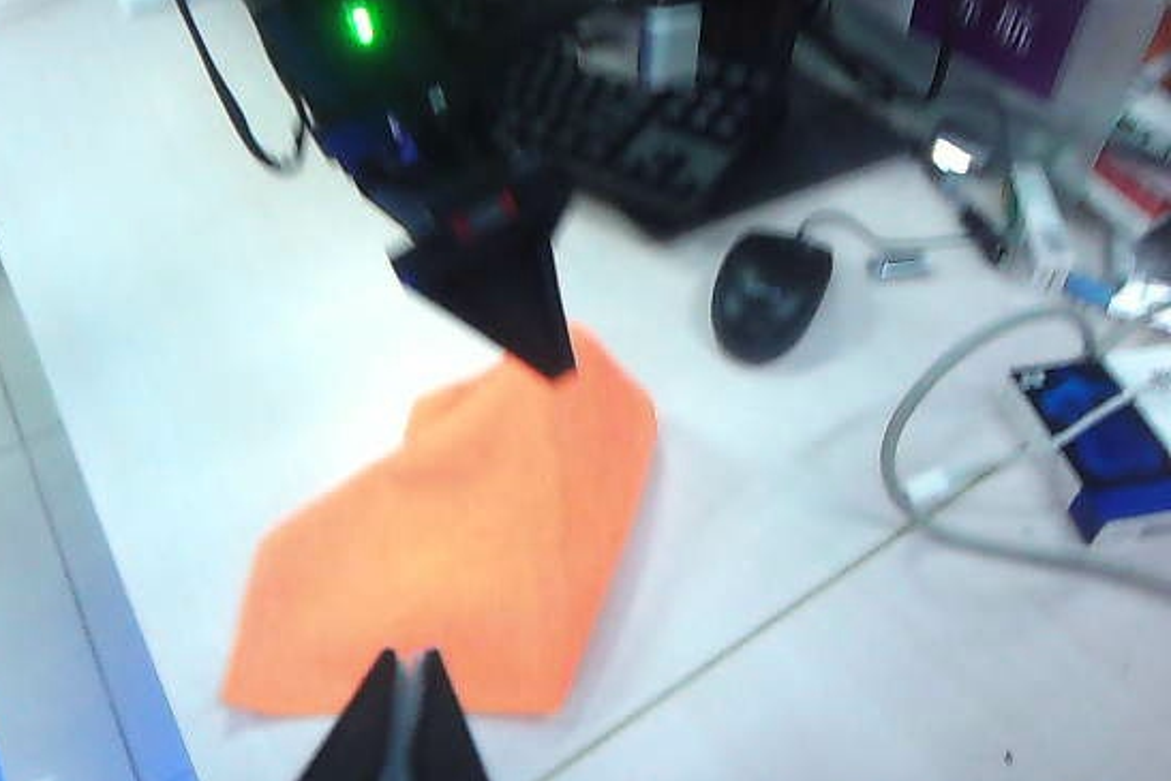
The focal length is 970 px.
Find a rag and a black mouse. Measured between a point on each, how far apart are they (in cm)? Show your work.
Rag: pixel (467, 546), depth ≈ 49.1 cm
Black mouse: pixel (769, 294), depth ≈ 56.0 cm
Offset across the image ≈ 21.3 cm
Depth offset = 56.0 − 49.1 = 6.9 cm
Distance = √(offset across the image² + depth offset²) = √(21.3² + 6.9²) = 22.4 cm
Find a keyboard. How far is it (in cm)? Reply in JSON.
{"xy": [658, 127], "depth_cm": 65.8}
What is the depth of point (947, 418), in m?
0.531
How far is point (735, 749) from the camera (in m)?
0.417
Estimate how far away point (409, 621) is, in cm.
45.8
